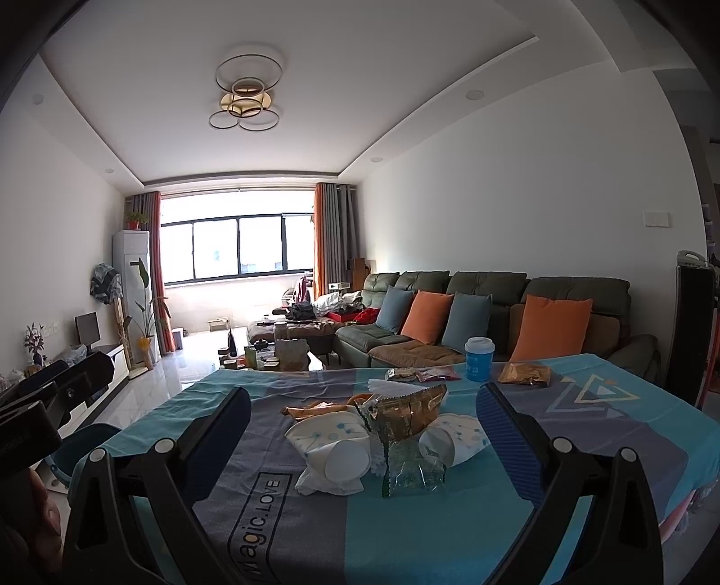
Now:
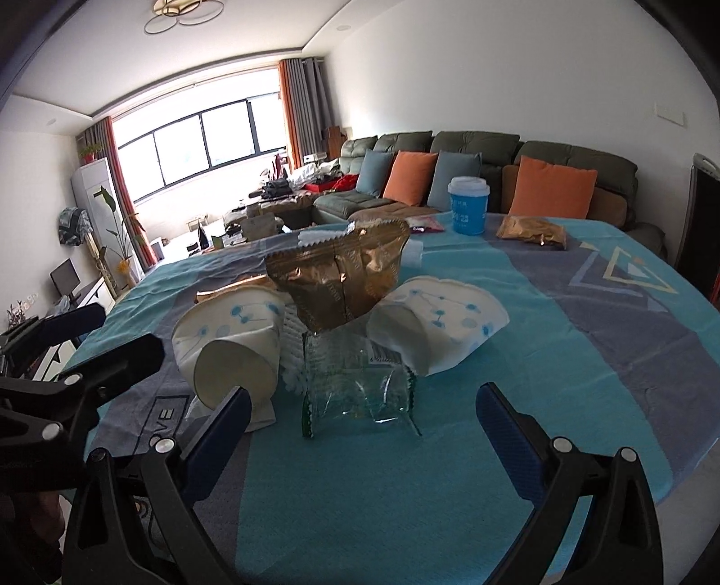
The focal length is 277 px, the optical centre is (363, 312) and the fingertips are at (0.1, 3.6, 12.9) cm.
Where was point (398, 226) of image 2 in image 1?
[441, 387]
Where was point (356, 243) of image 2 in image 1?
[420, 396]
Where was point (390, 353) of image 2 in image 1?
[434, 452]
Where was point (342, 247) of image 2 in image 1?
[413, 398]
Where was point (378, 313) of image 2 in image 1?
[426, 432]
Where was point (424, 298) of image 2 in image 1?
[450, 426]
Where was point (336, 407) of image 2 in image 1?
[402, 481]
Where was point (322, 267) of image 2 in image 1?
[402, 408]
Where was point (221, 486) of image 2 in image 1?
[330, 523]
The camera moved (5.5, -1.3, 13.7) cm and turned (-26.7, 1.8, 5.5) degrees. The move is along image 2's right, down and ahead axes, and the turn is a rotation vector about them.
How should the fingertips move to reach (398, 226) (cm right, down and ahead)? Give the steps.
In image 1: (441, 387)
Lens distortion: too large to triangulate
Depth ≈ 15.3 cm
Right of the camera ≈ 2.1 cm
Down from the camera ≈ -5.0 cm
From the fingertips = (right, down, depth) − fingertips = (2.1, -5.0, 15.3) − (0.1, 3.6, 12.9) = (2.0, -8.6, 2.4) cm
Between the fingers? no
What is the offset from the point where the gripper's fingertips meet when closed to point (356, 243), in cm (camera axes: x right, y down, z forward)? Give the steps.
In image 1: (420, 396)
Lens distortion: too large to triangulate
Depth ≈ 14.3 cm
Right of the camera = (x − centre x) × depth ÷ focal length = (356 − 363) × 14.3 ÷ 277 = -0.4 cm
Down from the camera = (y − centre y) × depth ÷ focal length = (243 − 312) × 14.3 ÷ 277 = -3.6 cm
From the fingertips = (right, down, depth) − fingertips = (-0.4, -3.6, 14.3) − (0.1, 3.6, 12.9) = (-0.5, -7.2, 1.4) cm
Between the fingers? no
